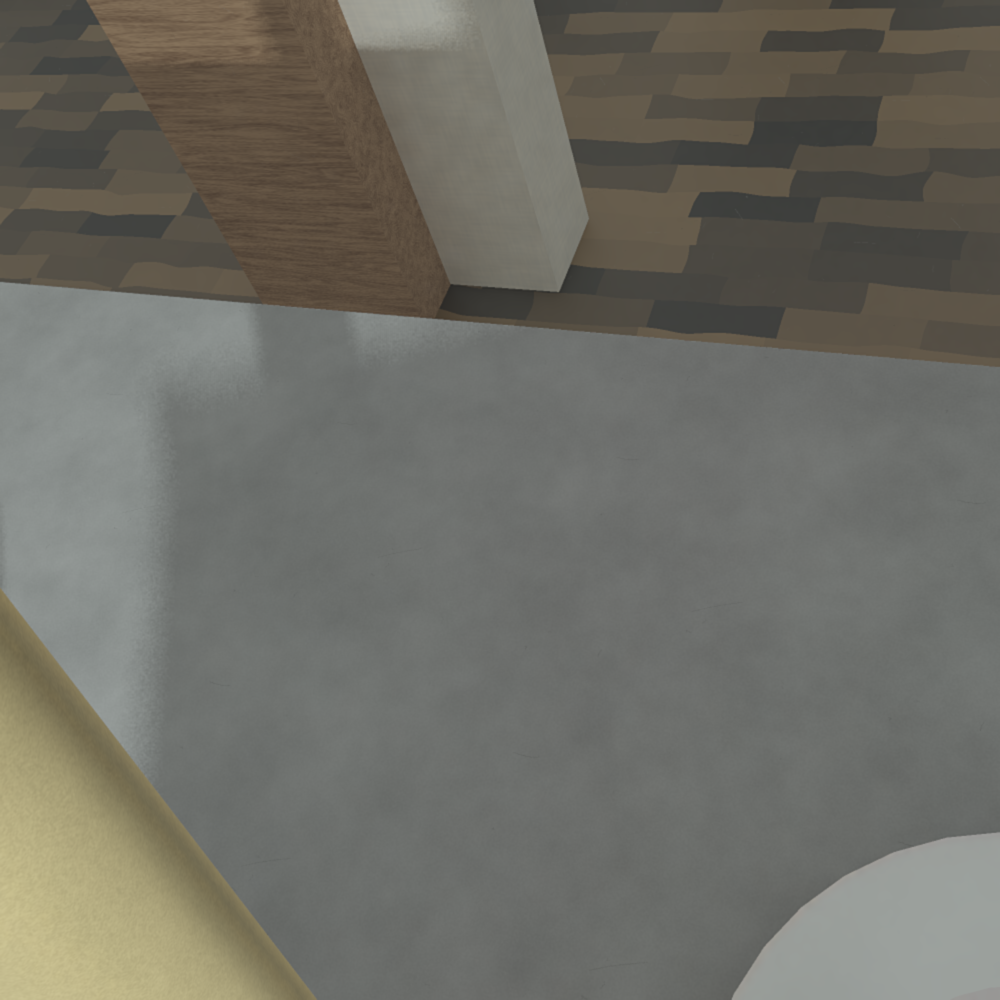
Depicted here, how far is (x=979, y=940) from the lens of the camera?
0.407 metres

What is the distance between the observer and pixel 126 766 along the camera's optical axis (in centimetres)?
16.5

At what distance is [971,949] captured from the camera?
407 mm

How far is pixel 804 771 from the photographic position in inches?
18.28

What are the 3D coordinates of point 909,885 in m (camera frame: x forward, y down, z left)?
(0.415, 0.132, -0.140)

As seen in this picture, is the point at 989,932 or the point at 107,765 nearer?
the point at 107,765

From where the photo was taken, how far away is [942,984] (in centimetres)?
40.5

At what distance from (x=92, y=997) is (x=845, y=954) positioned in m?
0.315

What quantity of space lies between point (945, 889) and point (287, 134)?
1.452 m

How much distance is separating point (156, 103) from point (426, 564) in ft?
4.371

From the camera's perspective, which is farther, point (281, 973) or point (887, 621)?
point (887, 621)

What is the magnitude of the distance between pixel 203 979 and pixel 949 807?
0.339m

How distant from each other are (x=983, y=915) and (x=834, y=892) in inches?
1.92

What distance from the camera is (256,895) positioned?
0.492 m

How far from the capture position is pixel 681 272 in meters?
1.863

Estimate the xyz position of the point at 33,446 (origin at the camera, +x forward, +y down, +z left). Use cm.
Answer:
(68.0, -3.0, 26.1)

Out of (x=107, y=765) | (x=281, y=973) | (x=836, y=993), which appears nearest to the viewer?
(x=107, y=765)

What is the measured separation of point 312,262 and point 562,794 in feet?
4.912

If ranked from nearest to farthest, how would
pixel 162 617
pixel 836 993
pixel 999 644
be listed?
pixel 836 993 < pixel 999 644 < pixel 162 617

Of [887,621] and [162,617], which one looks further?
[162,617]

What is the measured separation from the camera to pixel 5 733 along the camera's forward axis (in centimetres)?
13.3

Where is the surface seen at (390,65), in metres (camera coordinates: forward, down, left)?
(1.627, -0.583, 0.147)

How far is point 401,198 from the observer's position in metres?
1.786
